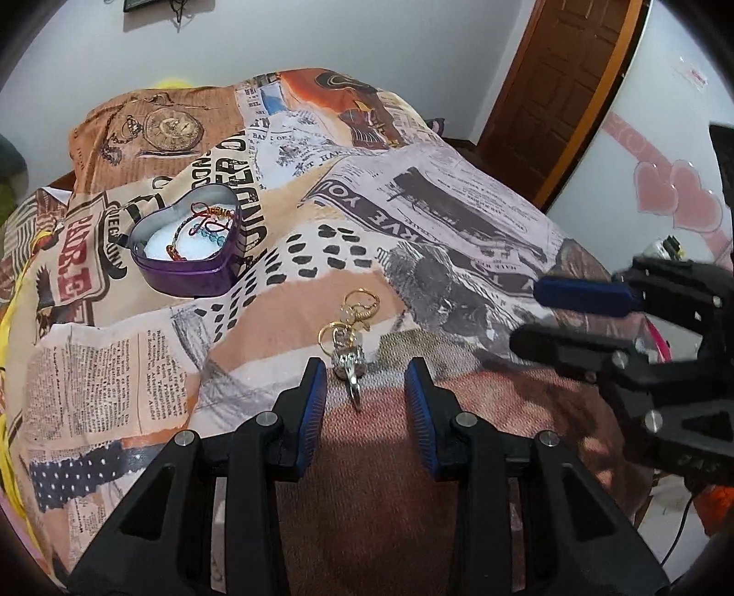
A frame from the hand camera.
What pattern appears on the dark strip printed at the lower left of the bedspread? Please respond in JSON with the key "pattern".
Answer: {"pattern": "white polka dots"}
Guess how far the printed bedspread near column 459, row 220 is from the lens. Measure in mm. Roughly is fine.
Answer: 254 millimetres
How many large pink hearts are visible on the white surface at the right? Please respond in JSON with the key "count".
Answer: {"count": 2}
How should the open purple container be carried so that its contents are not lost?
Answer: Keep it upright and level.
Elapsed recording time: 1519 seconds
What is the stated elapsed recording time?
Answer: The stated elapsed recording time is 1519 seconds.
